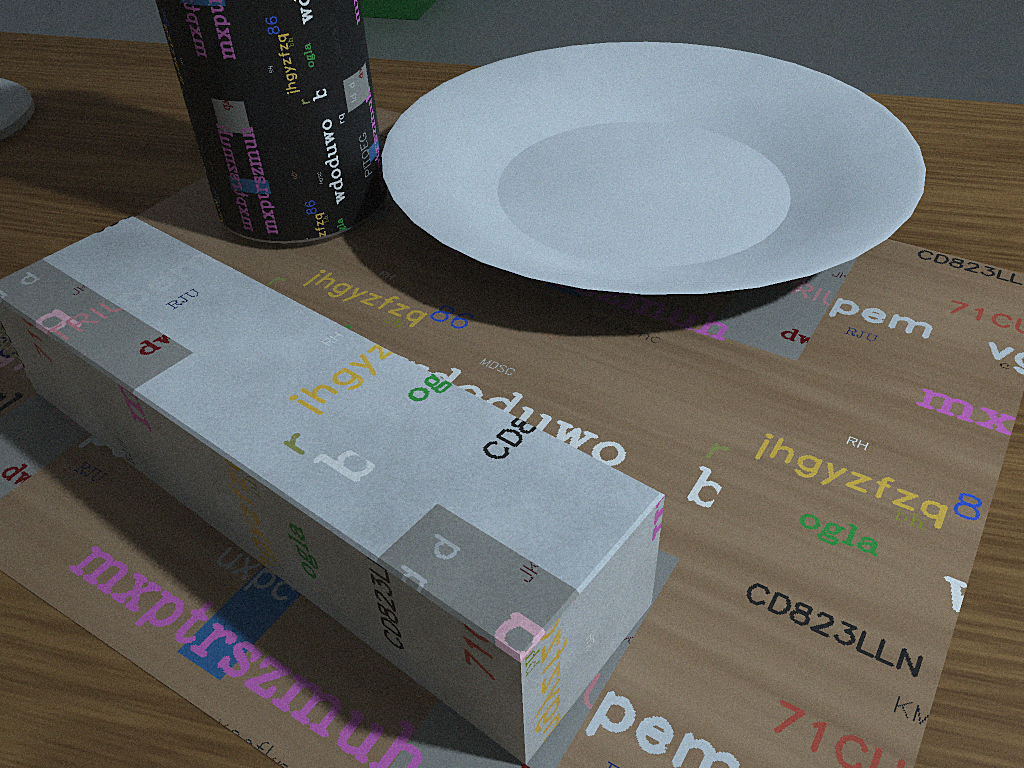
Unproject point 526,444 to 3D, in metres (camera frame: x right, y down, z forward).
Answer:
(0.003, 0.013, 0.190)

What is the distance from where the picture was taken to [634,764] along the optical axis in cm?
17.8

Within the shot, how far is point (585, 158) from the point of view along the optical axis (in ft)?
1.191

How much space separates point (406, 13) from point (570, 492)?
9.924 feet

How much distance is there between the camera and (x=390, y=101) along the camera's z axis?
422 mm

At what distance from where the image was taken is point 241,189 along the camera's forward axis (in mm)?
310

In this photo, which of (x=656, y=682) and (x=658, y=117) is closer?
(x=656, y=682)

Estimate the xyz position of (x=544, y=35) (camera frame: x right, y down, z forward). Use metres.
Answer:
(0.103, -1.103, 2.781)

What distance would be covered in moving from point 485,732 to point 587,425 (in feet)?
0.314

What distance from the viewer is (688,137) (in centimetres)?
37.4

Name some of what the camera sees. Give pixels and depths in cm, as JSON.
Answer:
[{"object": "plate", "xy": [653, 168], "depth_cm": 35.5}]

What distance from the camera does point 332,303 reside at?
0.983ft

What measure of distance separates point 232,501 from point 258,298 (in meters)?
0.058

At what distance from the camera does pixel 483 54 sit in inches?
105.52

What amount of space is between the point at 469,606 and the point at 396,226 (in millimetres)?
206

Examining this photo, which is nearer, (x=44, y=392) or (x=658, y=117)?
(x=44, y=392)

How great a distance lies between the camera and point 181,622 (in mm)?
206

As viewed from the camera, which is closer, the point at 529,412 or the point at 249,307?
the point at 249,307
